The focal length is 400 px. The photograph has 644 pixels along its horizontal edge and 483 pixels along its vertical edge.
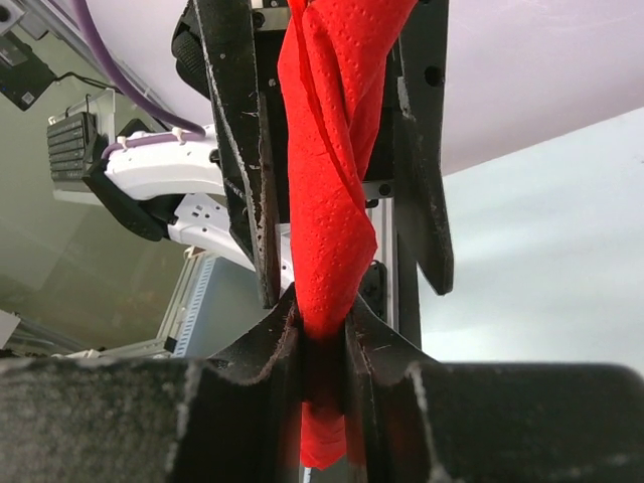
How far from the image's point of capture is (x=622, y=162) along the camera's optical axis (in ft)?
1.759

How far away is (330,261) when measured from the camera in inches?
3.74

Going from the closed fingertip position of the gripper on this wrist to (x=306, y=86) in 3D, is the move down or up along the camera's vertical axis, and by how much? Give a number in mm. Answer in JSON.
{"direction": "up", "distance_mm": 52}

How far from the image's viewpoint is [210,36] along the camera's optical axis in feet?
0.482

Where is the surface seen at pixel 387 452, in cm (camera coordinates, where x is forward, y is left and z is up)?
(5.2, -0.8, -2.8)

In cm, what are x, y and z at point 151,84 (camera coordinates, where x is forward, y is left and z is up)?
(68.1, 30.6, 27.9)

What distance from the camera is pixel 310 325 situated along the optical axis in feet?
0.345

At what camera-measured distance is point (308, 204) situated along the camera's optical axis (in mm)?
91

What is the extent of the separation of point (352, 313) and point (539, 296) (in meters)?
0.465

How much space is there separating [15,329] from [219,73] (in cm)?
178.1

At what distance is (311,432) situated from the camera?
11.1 cm

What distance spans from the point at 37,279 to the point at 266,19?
5.599 feet

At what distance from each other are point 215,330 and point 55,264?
3.480ft

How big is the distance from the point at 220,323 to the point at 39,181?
103.6cm

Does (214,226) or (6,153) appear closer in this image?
(214,226)

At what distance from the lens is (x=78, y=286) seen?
1.552 m

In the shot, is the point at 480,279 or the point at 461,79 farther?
the point at 461,79

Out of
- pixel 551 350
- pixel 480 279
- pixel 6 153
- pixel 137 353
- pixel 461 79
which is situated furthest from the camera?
pixel 6 153

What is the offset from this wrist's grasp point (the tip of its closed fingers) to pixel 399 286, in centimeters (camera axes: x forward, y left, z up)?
(47.3, -11.7, -5.0)

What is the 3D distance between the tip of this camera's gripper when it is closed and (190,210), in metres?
0.385

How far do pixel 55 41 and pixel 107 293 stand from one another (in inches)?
46.95

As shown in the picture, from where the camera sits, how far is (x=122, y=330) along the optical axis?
1.695 m

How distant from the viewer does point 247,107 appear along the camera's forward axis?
14.5 cm

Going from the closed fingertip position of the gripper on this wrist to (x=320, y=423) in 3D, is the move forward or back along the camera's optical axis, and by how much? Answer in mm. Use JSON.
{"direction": "back", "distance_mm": 40}

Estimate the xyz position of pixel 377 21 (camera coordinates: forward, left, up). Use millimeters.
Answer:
(76, -10, 43)

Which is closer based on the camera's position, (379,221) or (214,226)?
(214,226)

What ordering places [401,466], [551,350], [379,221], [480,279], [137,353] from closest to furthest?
[401,466]
[551,350]
[480,279]
[379,221]
[137,353]
